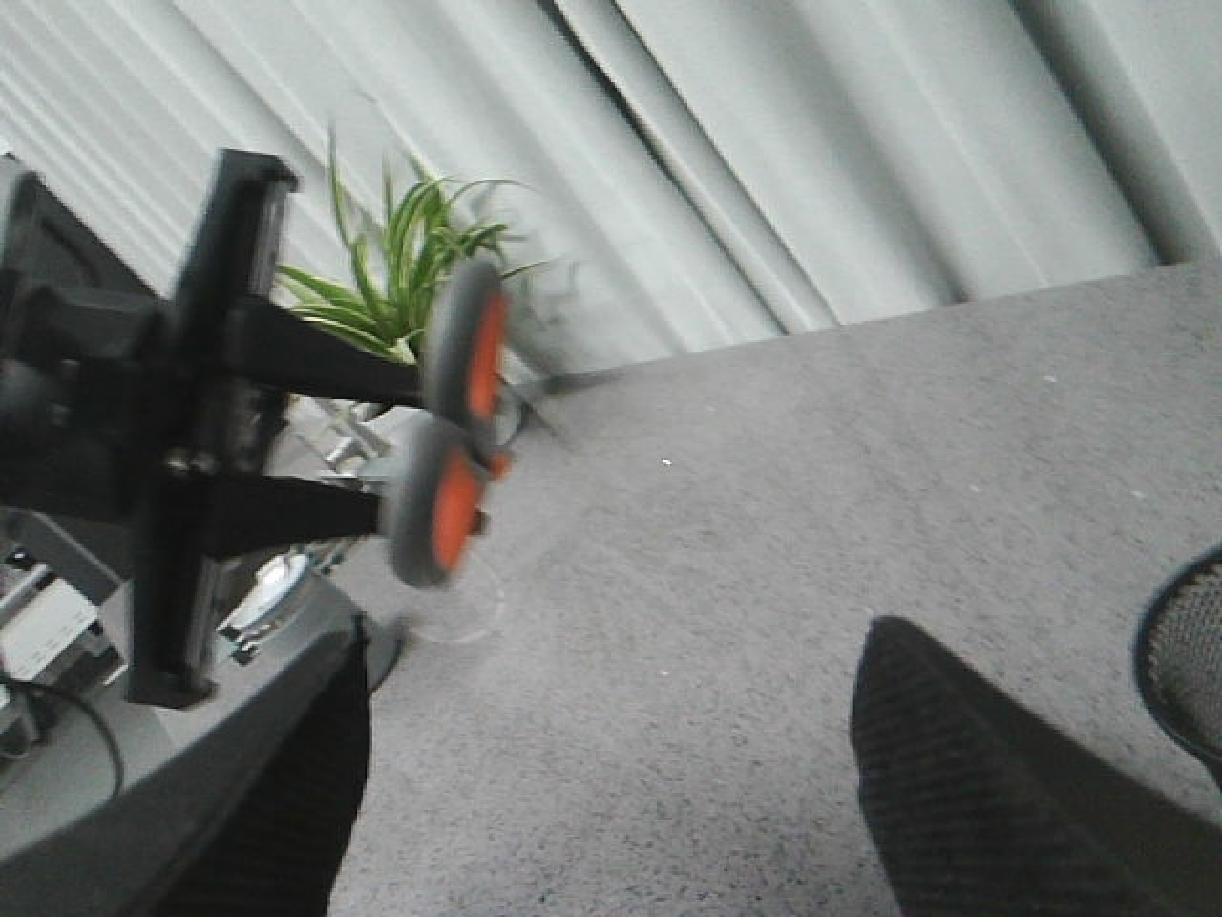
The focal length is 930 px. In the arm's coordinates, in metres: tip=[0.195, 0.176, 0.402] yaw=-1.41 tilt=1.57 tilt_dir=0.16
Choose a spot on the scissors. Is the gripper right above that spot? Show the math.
Scissors: pixel (455, 449)
Going straight down, the gripper lands: below the image
Gap right in the image ≈ -0.043 m
Gap up in the image ≈ 0.128 m
Image right, in the arm's axes = (cos(yaw), sin(yaw)) = (cos(-1.41), sin(-1.41)) = (0.160, -0.987)
Image up, in the arm's axes = (-sin(yaw), cos(yaw)) = (0.987, 0.160)
Move = gap right · image right + gap up · image up = -0.043 · (0.160, -0.987) + 0.128 · (0.987, 0.160) = (0.119, 0.063) m
Goal = tip + move = (0.195, 0.176) + (0.119, 0.063) = (0.314, 0.239) m
Distance to move = √(0.119² + 0.063²) = 0.135 m
Lined up (within 0.02 m)? 0.135 ≥ 0.02, so no
